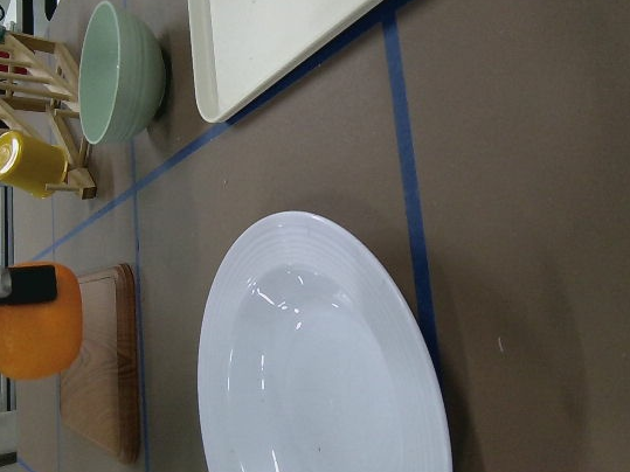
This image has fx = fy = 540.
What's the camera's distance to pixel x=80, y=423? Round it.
Somewhere near 71 cm.
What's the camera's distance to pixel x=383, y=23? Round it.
Somewhere near 29 cm.
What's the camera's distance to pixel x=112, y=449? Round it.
Somewhere near 61 cm.
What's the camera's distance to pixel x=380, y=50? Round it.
Somewhere near 29 cm.
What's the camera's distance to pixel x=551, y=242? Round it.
Somewhere near 22 cm.
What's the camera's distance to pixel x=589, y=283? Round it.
Somewhere near 20 cm.
